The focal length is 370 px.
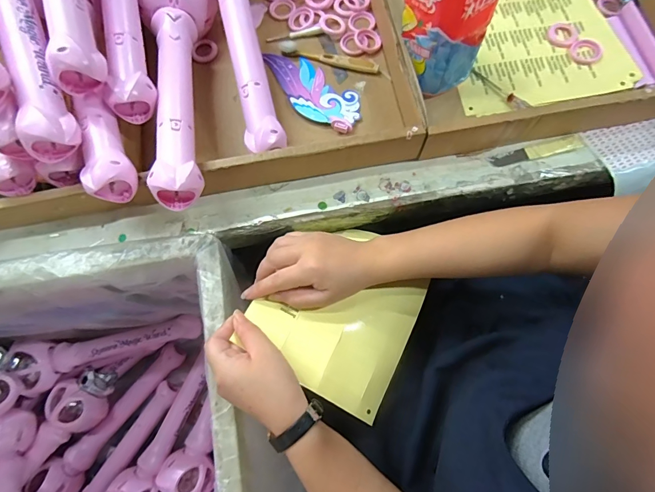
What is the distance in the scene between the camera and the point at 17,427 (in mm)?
601

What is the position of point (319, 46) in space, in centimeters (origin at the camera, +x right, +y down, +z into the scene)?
(-1.1, -27.3, 50.3)

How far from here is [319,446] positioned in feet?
1.029

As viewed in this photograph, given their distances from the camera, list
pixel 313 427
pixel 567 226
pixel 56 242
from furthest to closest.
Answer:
pixel 56 242 > pixel 567 226 > pixel 313 427

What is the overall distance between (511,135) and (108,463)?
0.843m

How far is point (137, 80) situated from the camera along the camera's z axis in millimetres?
377

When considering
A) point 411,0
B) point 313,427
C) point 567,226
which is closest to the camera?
point 313,427

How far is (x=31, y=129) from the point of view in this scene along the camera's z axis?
326 mm

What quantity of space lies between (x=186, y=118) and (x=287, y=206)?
5.68 inches

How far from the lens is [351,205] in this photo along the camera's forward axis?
0.440 m

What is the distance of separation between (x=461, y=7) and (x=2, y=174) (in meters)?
0.483

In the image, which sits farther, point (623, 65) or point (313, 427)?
point (623, 65)

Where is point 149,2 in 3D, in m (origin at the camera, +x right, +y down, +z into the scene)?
(-0.217, -0.298, 0.448)

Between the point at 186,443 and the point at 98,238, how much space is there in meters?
0.434

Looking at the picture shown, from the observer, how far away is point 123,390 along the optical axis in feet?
2.374

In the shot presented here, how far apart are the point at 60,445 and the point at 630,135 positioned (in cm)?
99.3

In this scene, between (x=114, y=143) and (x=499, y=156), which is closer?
(x=114, y=143)

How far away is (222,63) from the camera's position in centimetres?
50.3

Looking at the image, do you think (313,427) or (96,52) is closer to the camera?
(313,427)

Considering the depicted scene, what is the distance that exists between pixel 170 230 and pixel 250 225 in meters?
0.095

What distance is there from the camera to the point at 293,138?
1.508 ft

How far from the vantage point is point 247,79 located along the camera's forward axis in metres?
0.427

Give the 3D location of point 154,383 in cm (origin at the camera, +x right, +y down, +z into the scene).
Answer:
(-33.7, 26.7, 71.4)
